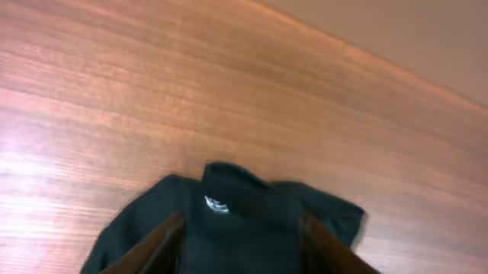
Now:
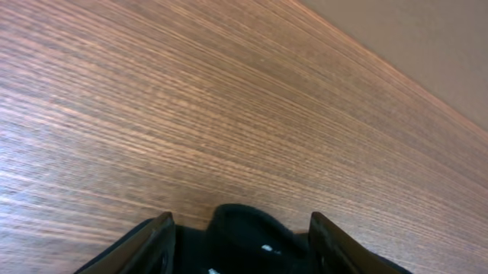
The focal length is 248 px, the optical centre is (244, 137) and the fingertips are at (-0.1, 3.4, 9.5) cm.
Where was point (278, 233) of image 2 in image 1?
[251, 179]
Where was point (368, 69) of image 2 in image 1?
[332, 55]
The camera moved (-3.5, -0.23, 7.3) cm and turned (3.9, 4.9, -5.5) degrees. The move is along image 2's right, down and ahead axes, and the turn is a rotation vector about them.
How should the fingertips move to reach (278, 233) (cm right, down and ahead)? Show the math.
Match in image 1: (251, 179)
Lens distortion: small
Without the rotation = (251, 179) rotated by (-3.9, -4.9, 5.5) degrees = (225, 196)
Shift in x = 225 − 278 = -53 px
Pixels from centre = 225 − 244 = -19 px
Depth = (focal length × move right − pixels from centre × move ahead) / shift = (248 × (-3.5) − (-19) × 7.3) / (-53) = (-868 − (-138.7)) / (-53) = -729.3 / (-53) = 13.8 cm
Right of the camera = (x − centre x) × depth / focal length = (278 − 244) × 13.8 / 248 = 1.9 cm
Down from the camera = (y − centre y) × depth / focal length = (233 − 137) × 13.8 / 248 = 5.3 cm
From the fingertips = (right, down, depth) − fingertips = (1.9, 5.3, 13.8) − (-0.1, 3.4, 9.5) = (2.0, 1.9, 4.3) cm
Would closing now pinch that exact spot? no
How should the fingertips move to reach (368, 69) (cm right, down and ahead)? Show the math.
Match in image 1: (332, 55)
Lens distortion: small
Without the rotation = (332, 55) rotated by (-3.9, -4.9, 5.5) degrees = (314, 83)
Shift in x = 314 − 368 = -54 px
Pixels from centre = 314 − 244 = 70 px
Depth = (focal length × move right − pixels from centre × move ahead) / shift = (248 × (-3.5) − 70 × 7.3) / (-54) = (-868 − 511) / (-54) = -1379 / (-54) = 25.5 cm
Right of the camera = (x − centre x) × depth / focal length = (368 − 244) × 25.5 / 248 = 12.8 cm
Down from the camera = (y − centre y) × depth / focal length = (69 − 137) × 25.5 / 248 = -7.0 cm
From the fingertips = (right, down, depth) − fingertips = (12.8, -7.0, 25.5) − (-0.1, 3.4, 9.5) = (12.9, -10.4, 16.0) cm
Would closing now pinch that exact spot? no
